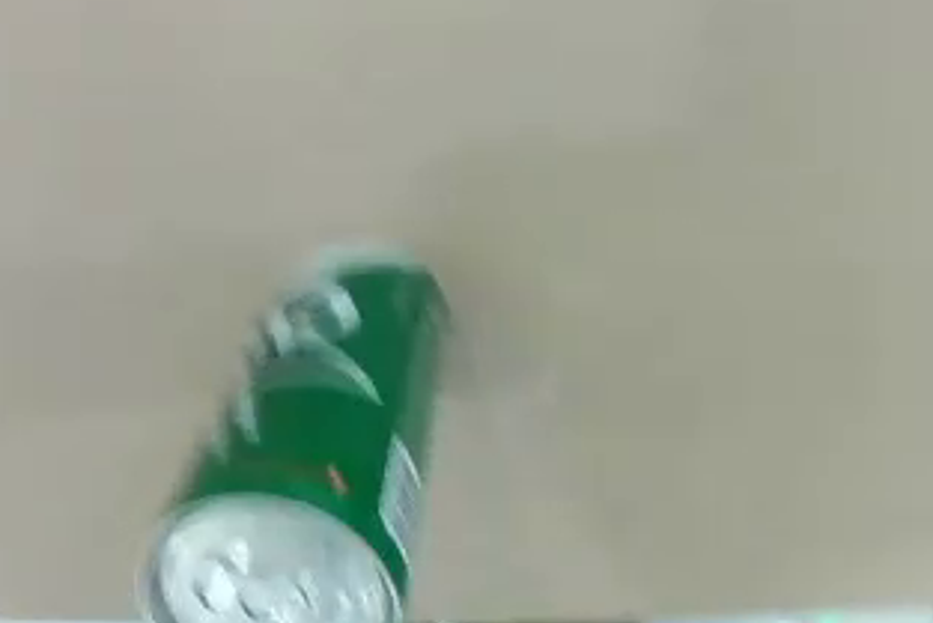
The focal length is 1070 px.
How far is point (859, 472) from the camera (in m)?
0.328
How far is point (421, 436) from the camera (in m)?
0.253
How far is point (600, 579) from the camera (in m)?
0.362
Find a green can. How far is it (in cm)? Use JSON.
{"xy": [284, 541], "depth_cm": 19.9}
